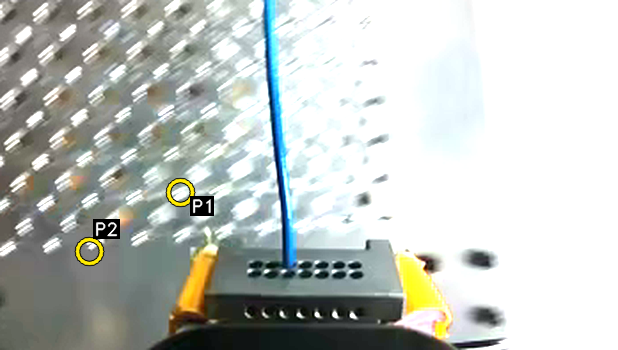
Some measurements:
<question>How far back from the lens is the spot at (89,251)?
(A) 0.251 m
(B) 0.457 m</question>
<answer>(A)</answer>
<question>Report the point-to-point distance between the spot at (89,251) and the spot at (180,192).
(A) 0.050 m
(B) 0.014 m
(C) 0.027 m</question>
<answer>(A)</answer>
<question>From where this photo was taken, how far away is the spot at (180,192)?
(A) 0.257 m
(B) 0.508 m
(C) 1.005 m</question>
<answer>(A)</answer>
